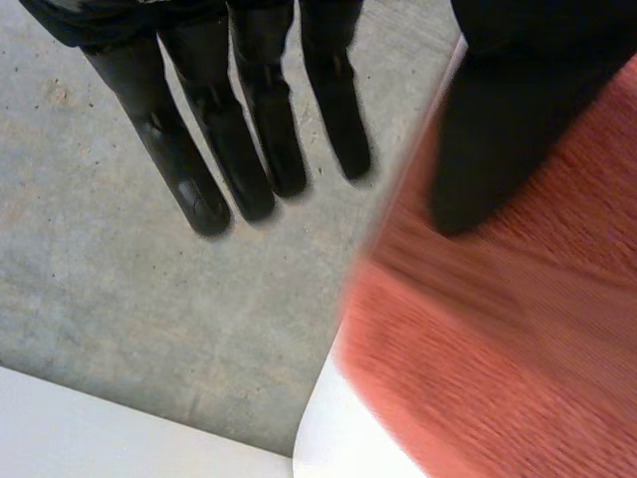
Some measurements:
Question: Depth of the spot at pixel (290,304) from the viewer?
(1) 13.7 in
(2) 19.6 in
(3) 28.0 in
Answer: 2

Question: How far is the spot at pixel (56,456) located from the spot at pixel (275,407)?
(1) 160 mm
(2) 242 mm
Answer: 2

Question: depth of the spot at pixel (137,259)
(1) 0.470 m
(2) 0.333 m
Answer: 1

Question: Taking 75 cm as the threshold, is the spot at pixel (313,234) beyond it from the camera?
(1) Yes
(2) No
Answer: 2

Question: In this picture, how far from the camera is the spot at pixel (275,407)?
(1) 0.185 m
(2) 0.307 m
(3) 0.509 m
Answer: 3

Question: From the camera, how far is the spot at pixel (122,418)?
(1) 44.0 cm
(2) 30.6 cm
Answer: 1

